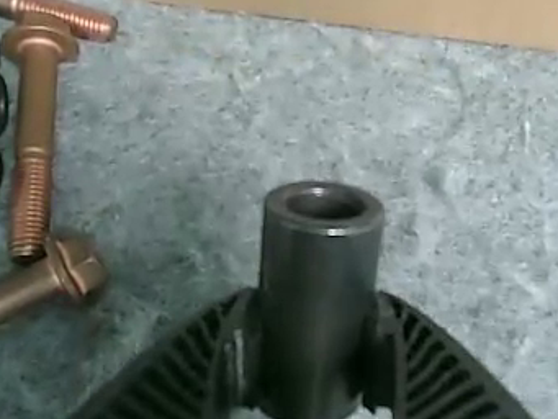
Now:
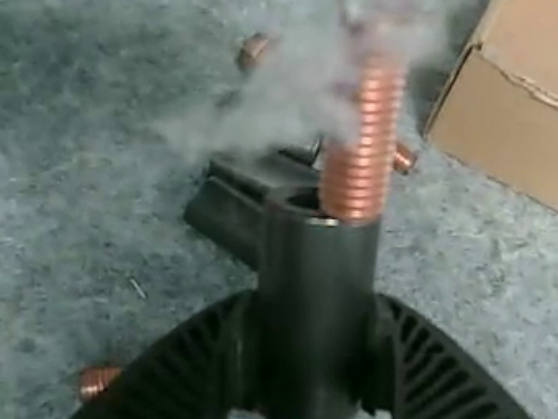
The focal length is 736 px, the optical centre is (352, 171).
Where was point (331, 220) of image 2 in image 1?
moved
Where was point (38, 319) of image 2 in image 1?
out of view
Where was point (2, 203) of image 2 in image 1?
out of view
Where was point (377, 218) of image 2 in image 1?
moved
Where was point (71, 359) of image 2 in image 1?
out of view
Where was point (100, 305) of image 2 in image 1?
out of view
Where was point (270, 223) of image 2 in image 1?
on the gripper
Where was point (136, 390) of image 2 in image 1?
on the gripper
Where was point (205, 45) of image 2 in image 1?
out of view
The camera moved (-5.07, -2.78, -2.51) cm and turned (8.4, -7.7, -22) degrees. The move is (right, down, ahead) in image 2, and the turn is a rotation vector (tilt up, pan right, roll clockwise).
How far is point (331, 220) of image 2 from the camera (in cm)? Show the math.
In image 1: it moved, so can't triangulate
Depth ≈ 11.4 cm
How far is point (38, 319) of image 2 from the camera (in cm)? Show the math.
In image 1: out of view, so can't triangulate
Depth ≈ 20.7 cm
